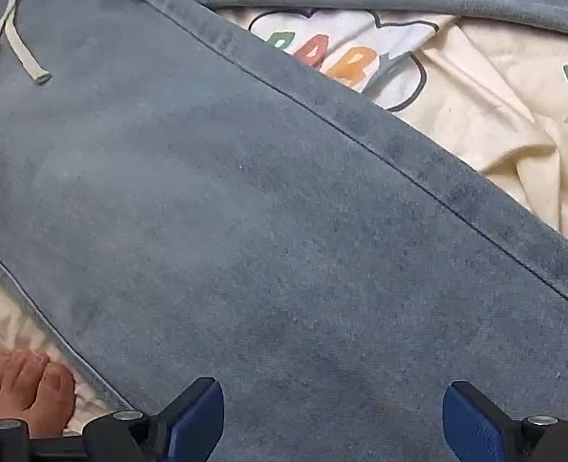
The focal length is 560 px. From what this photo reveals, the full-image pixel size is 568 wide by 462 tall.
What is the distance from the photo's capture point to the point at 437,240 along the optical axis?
29.5cm

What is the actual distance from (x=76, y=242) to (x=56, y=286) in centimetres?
3.4

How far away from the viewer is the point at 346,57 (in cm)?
37.2

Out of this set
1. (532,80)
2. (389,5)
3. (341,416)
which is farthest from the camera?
(389,5)

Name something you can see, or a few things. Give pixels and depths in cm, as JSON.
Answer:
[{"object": "jeans", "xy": [229, 199], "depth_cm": 34.6}]

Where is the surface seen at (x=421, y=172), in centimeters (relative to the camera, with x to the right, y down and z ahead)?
(7.7, -3.4, 30.8)

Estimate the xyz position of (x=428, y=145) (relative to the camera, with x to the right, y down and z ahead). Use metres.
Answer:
(0.082, -0.050, 0.310)

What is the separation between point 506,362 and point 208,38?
1.025ft

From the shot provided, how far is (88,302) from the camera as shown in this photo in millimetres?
353

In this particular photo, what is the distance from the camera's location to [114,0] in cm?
47.0

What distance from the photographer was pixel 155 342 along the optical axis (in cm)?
32.9

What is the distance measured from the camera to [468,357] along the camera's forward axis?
270 mm

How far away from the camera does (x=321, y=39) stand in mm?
386

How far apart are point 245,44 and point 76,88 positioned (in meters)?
0.15

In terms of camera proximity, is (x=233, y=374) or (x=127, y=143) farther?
(x=127, y=143)

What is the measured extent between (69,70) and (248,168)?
0.22m

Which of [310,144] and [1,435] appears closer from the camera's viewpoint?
[1,435]

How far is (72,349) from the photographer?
343 millimetres
